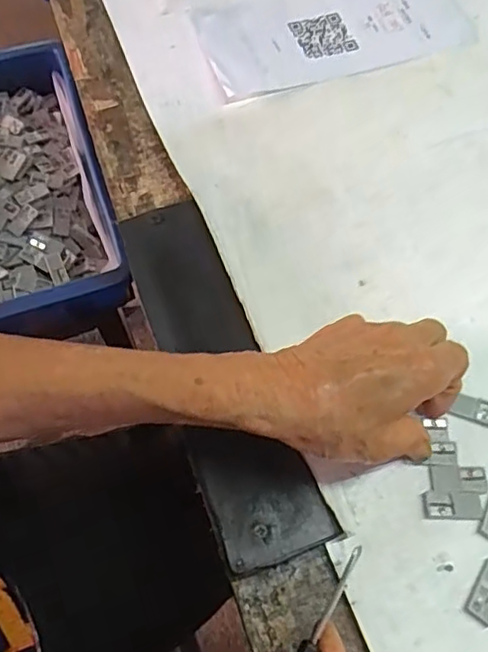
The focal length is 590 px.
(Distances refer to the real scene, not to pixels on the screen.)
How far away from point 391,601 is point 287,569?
0.051 metres

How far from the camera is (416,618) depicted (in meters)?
0.277

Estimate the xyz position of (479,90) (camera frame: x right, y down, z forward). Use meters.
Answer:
(0.174, -0.174, 0.428)

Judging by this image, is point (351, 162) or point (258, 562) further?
point (351, 162)

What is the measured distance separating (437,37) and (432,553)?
37.6cm

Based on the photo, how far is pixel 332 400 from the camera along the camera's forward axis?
0.242m

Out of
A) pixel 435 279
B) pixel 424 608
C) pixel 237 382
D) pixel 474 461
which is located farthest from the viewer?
pixel 435 279

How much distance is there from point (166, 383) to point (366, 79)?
0.307 m

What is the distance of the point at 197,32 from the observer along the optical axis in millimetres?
440

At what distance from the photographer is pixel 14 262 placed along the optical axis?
1.667 feet

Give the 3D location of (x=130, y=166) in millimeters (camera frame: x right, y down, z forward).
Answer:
(-76, -108, 393)

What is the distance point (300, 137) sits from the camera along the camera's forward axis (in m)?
0.402

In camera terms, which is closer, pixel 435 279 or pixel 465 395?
pixel 465 395

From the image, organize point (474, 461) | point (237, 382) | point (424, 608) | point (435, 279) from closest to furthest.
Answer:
point (237, 382), point (424, 608), point (474, 461), point (435, 279)

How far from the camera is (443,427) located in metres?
0.317

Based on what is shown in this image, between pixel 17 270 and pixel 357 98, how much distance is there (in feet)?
1.036

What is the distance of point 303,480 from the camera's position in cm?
29.8

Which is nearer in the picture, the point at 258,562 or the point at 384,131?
the point at 258,562

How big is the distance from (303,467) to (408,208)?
18.9 cm

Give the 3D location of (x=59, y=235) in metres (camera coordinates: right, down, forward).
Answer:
(-0.165, -0.081, 0.523)

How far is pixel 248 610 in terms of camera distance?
0.930ft

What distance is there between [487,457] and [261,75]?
0.299 metres

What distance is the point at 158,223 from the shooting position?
0.362 meters
